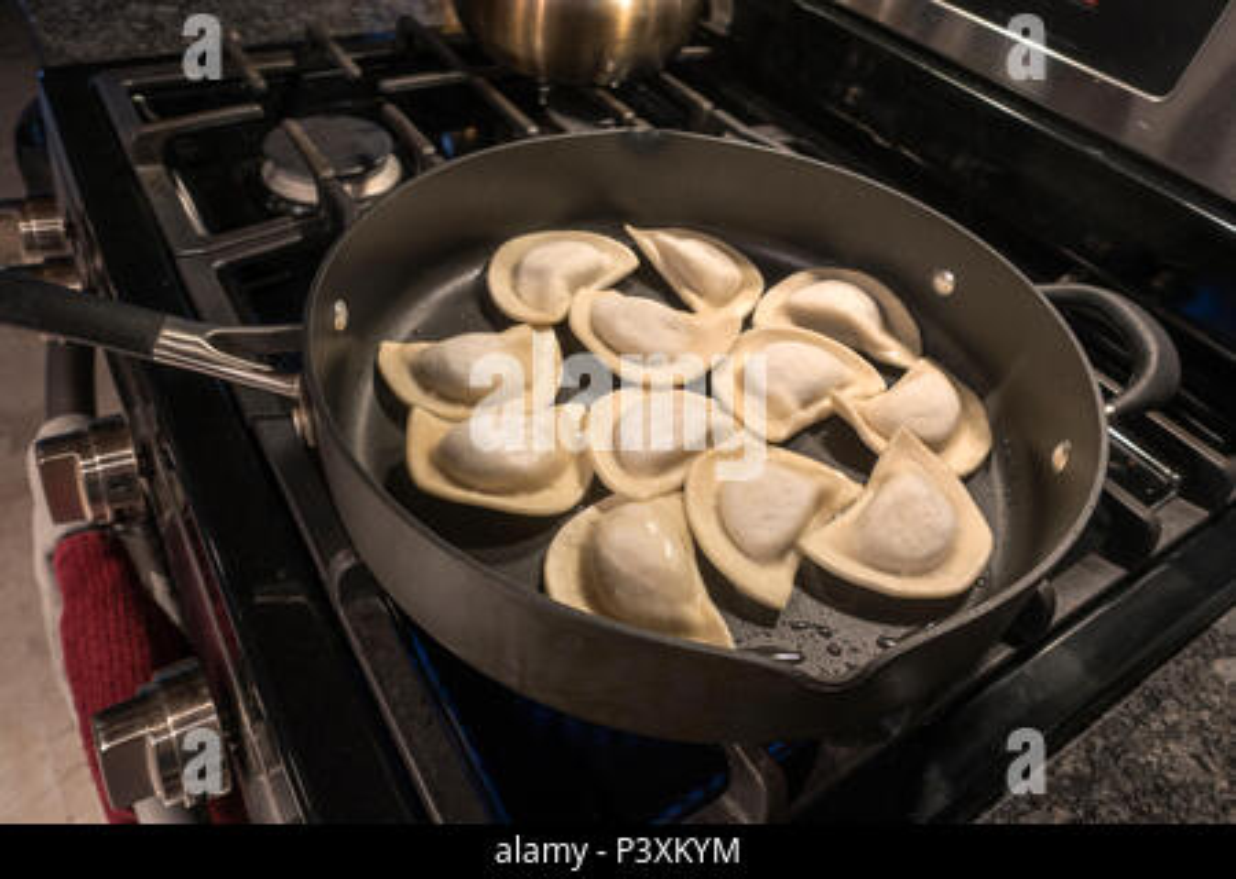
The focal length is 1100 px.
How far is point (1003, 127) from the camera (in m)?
0.55
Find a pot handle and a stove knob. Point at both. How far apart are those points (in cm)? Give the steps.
Pot handle: at (1141, 344), depth ≈ 44.0 cm
Stove knob: at (163, 743), depth ≈ 40.4 cm
Gap across the image ≈ 40.4 cm
Depth gap = 44.0 - 40.4 = 3.6 cm
Straight-line distance = √(gap across the image² + depth gap²) = √(40.4² + 3.6²) = 40.6 cm
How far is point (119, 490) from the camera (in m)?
0.51
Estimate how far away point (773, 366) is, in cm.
51.8
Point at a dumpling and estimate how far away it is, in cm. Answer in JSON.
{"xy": [635, 569], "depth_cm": 40.6}
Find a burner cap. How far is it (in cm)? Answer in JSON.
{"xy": [341, 155], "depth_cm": 58.1}
